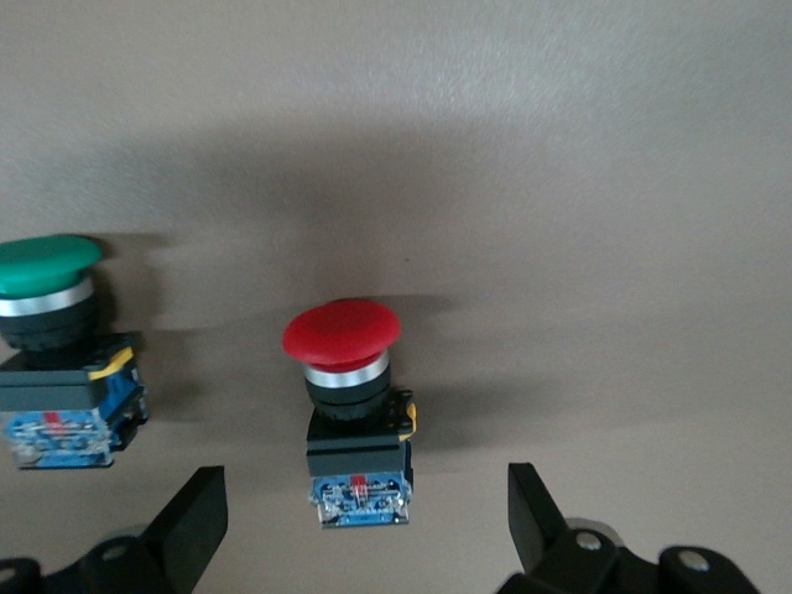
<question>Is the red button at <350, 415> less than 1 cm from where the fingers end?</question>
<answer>no</answer>
